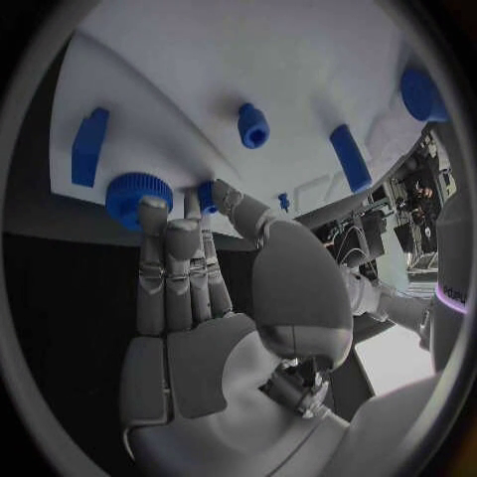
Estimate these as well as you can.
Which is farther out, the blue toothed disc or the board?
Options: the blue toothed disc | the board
the blue toothed disc
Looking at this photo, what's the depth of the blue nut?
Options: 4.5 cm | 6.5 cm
4.5 cm
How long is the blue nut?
1.8 cm
